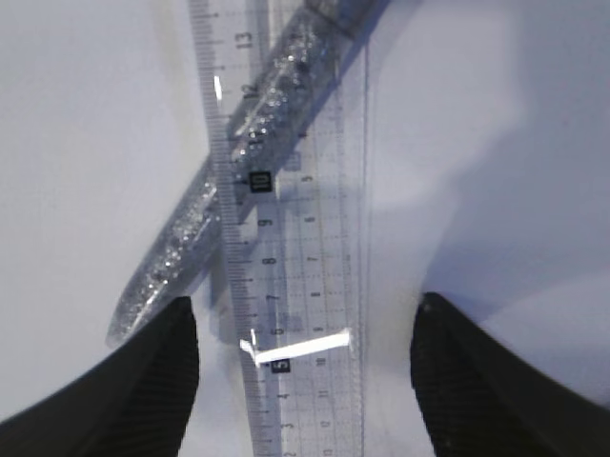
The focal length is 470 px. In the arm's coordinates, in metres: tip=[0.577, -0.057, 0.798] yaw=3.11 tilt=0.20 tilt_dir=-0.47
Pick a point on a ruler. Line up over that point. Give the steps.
Ruler: pixel (324, 315)
Going straight down, the gripper lands at: (303, 306)
Offset right in the picture ≈ 0.006 m
Offset up in the picture ≈ -0.003 m
Picture right, in the arm's axes = (cos(yaw), sin(yaw)) = (cos(3.11), sin(3.11)) = (-1.000, 0.032)
Picture up, in the arm's axes = (-sin(yaw), cos(yaw)) = (-0.032, -1.000)
Move = offset right × picture right + offset up × picture up = 0.006 × (-1.000, 0.032) + (-0.003) × (-0.032, -1.000) = (-0.006, 0.003) m
Goal = tip + move = (0.577, -0.057) + (-0.006, 0.003) = (0.571, -0.054) m
Distance to move = √((-0.006)² + 0.003²) = 0.007 m
Already lined up (within 0.02 m)? 0.007 < 0.02, so yes
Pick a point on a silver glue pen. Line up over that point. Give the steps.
Silver glue pen: pixel (195, 221)
Going straight down, the gripper lands at: (303, 306)
Offset right in the picture ≈ -0.026 m
Offset up in the picture ≈ 0.023 m
Picture right, in the arm's axes = (cos(yaw), sin(yaw)) = (cos(3.11), sin(3.11)) = (-1.000, 0.032)
Picture up, in the arm's axes = (-sin(yaw), cos(yaw)) = (-0.032, -1.000)
Move = offset right × picture right + offset up × picture up = -0.026 × (-1.000, 0.032) + 0.023 × (-0.032, -1.000) = (0.025, -0.024) m
Goal = tip + move = (0.577, -0.057) + (0.025, -0.024) = (0.602, -0.081) m
Distance to move = √(0.025² + (-0.024)²) = 0.035 m
Already lined up (within 0.02 m)? 0.035 ≥ 0.02, so no
